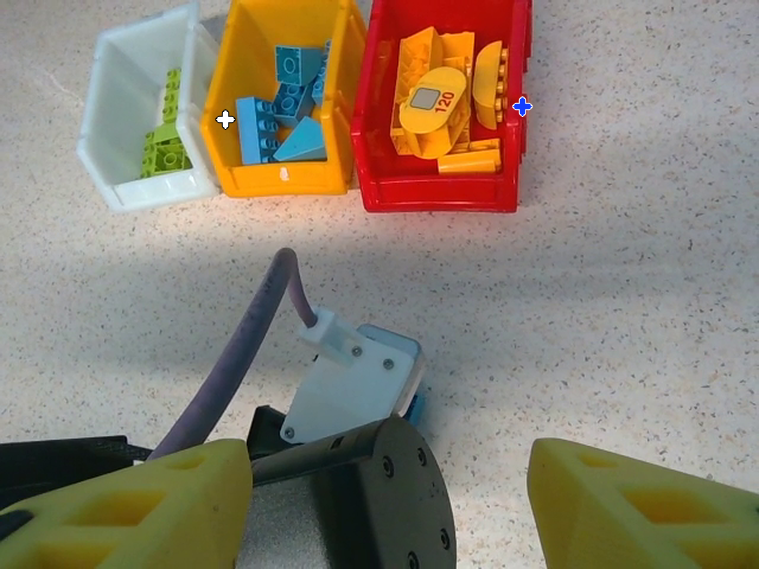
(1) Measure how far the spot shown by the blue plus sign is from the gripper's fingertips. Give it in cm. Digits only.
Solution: 29
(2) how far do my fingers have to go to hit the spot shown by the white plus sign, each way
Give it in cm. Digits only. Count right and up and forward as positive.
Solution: [-14, +3, +36]
